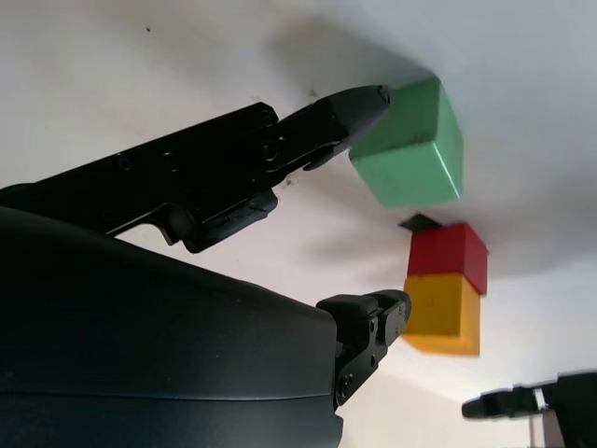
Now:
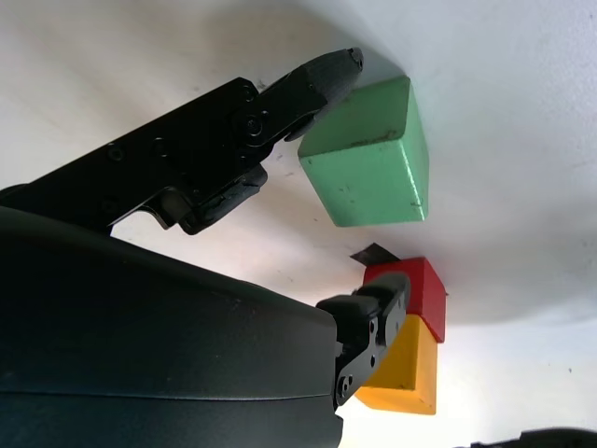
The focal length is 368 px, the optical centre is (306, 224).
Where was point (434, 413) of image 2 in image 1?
[478, 355]
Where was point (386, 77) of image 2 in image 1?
[420, 78]
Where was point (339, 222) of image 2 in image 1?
[384, 203]
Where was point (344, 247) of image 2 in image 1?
[392, 218]
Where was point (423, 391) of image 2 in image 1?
[468, 337]
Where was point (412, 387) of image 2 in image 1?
[457, 334]
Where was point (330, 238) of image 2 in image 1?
[378, 210]
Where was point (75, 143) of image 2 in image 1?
hidden
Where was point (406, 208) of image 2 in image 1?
[442, 192]
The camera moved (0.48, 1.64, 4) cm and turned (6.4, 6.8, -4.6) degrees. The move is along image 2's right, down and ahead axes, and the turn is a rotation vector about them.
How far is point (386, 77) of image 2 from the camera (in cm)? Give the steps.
In image 1: (420, 78)
Lens distortion: small
Corrected for the turn = (420, 78) rotated by (-6.4, -6.8, 4.6) degrees = (379, 134)
Shift in y = 134 - 77 = 57 px
Pixels from centre = 134 - 224 = -90 px
Depth = (focal length * move down - pixels from centre * move ahead) / shift = (368 * 1.64 - (-90) * 4) / 57 = (603.52 - (-360)) / 57 = 963.52 / 57 = 16.9 cm
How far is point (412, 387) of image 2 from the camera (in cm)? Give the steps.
In image 1: (457, 334)
Lens distortion: small
Corrected for the turn = (457, 334) rotated by (-6.4, -6.8, 4.6) degrees = (402, 385)
Shift in x = 402 - 412 = -10 px
Pixels from centre = 402 - 306 = 96 px
Depth = (focal length * move right - pixels from centre * move ahead) / shift = (368 * 0.48 - 96 * 4) / (-10) = (176.64 - 384) / (-10) = -207.36 / (-10) = 20.7 cm
